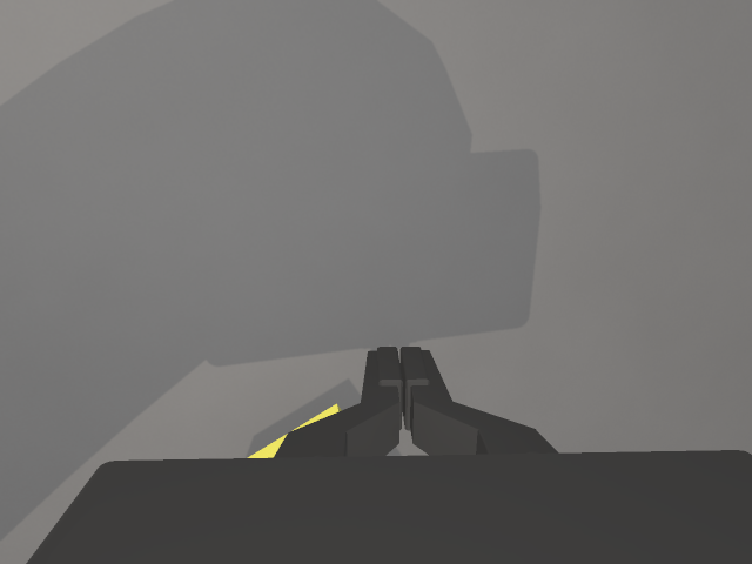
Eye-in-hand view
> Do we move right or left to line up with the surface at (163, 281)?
left
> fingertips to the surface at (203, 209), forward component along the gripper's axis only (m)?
0.009 metres
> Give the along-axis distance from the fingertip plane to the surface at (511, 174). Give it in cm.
2.5 centimetres
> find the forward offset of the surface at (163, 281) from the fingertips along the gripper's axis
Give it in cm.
0.7 centimetres
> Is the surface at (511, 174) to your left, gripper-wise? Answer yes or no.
no
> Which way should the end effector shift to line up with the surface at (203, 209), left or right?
left
